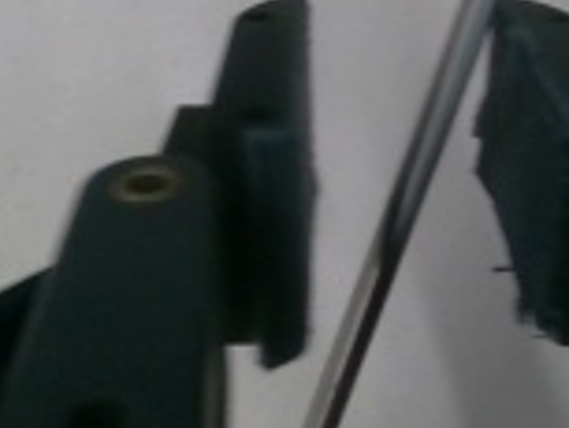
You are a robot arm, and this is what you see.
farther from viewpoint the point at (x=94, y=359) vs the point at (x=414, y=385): The point at (x=414, y=385)
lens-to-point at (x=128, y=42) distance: 17 centimetres
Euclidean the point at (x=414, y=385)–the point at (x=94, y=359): 10 centimetres
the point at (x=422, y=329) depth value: 15 centimetres
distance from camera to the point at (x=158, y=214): 8 centimetres
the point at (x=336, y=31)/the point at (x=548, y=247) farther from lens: The point at (x=336, y=31)
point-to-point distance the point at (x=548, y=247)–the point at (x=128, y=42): 11 centimetres
